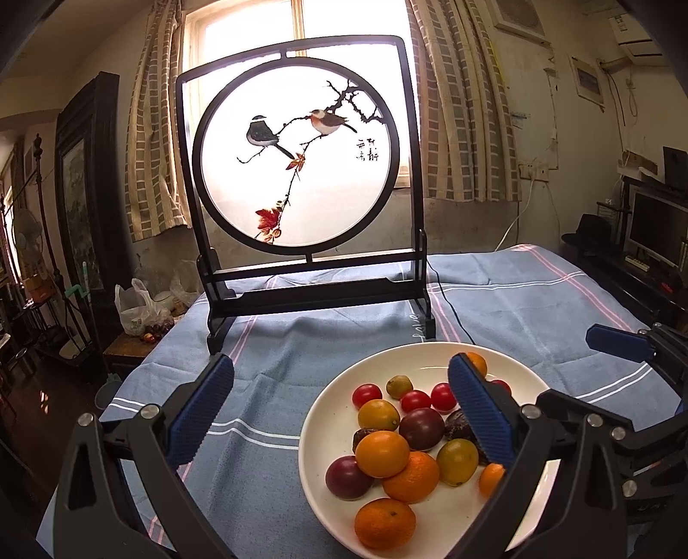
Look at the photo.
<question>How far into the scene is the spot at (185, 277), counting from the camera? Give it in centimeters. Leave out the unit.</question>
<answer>112.5</answer>
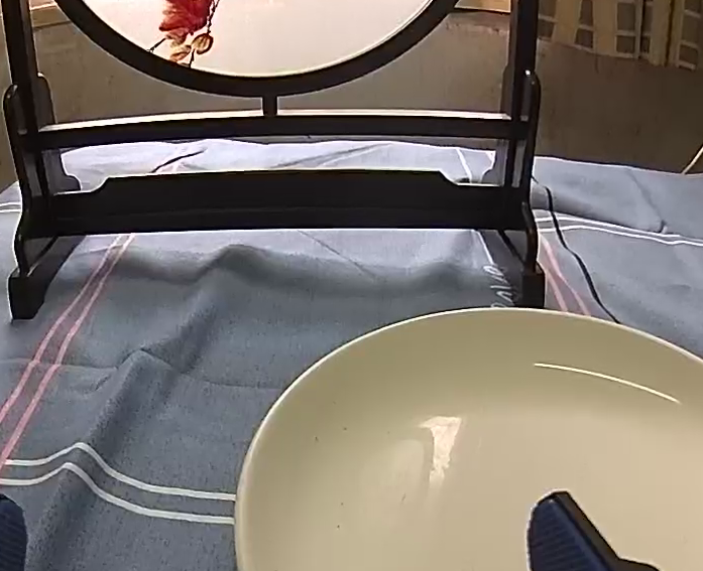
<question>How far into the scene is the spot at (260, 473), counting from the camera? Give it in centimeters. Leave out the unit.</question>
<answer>22.1</answer>
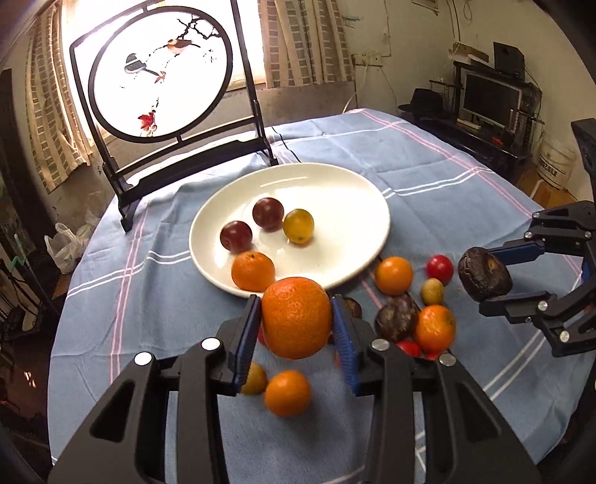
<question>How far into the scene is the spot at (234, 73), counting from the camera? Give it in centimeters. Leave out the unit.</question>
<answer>84.9</answer>
